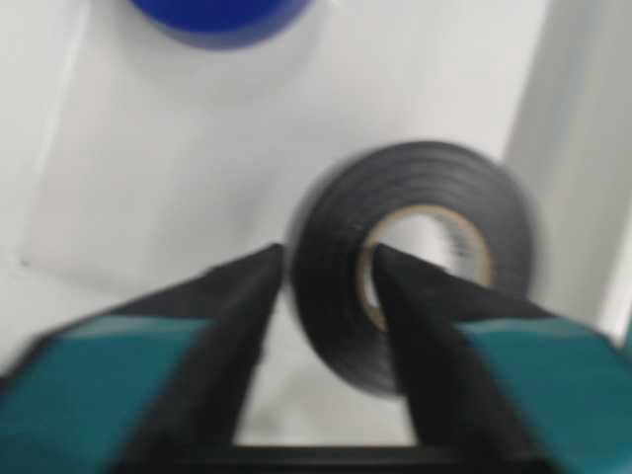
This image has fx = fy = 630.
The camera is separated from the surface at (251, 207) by 22.2 centimeters.
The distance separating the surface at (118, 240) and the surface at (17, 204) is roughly 3.9 centimeters.
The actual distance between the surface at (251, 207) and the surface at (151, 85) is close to 5.6 centimeters.
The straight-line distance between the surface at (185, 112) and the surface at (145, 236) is 4.6 centimeters.
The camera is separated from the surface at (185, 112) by 22.3 centimeters.
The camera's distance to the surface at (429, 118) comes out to 21.9 centimeters.
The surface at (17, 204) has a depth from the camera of 22.5 centimeters.
